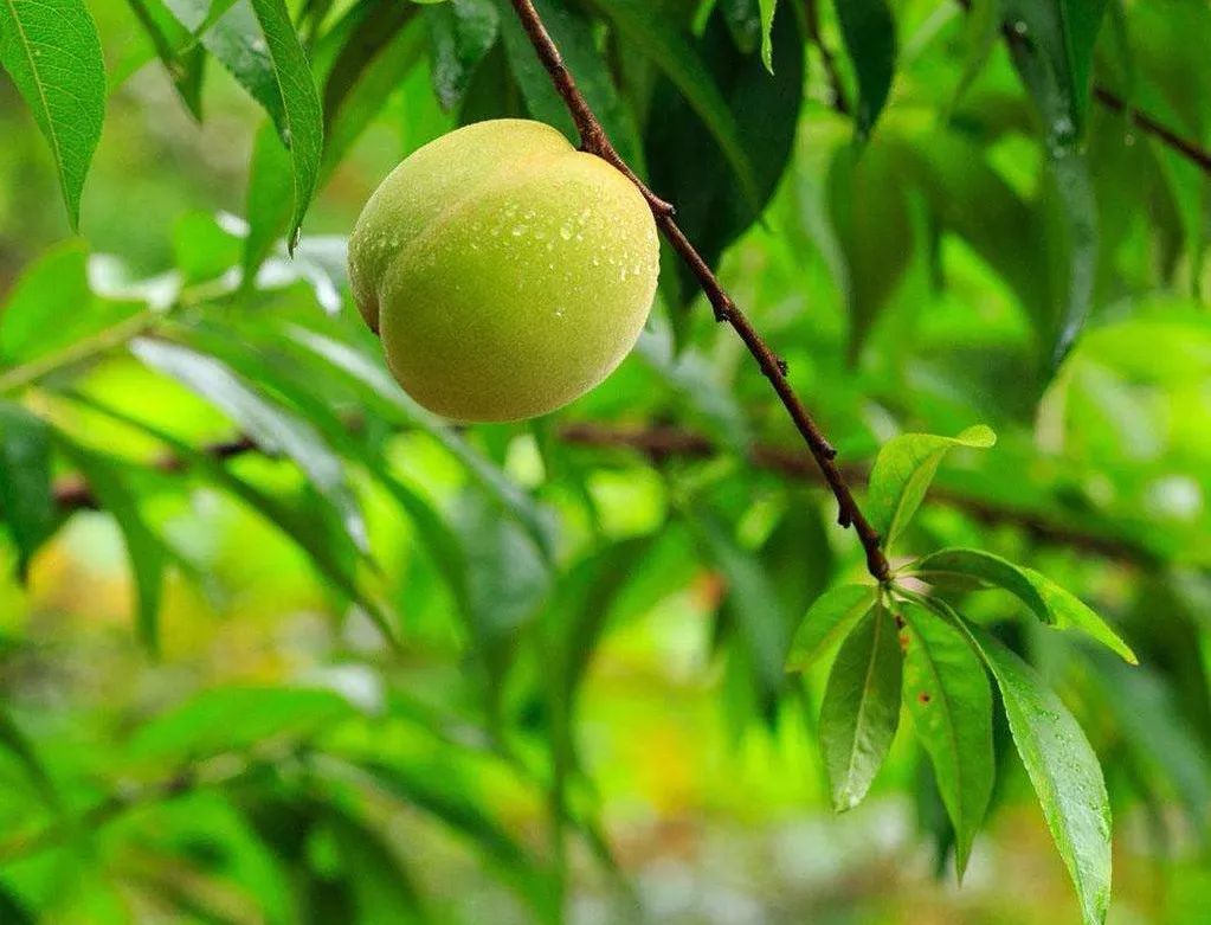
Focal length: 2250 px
The unripe green peach at column 504, row 271 is at a depth of 39.7 centimeters.
The breadth of the unripe green peach at column 504, row 271 is about 5.4 centimeters.
From the green leaf at column 275, row 515 to the unripe green peach at column 504, row 271 it is 21.8 centimeters.
By my estimate, the green leaf at column 275, row 515 is 59.7 centimeters from the camera.
By my estimate, the narrow leaf at column 952, row 719 is 42.8 centimeters from the camera.
The true width of the narrow leaf at column 952, row 719 is 1.5 centimeters.
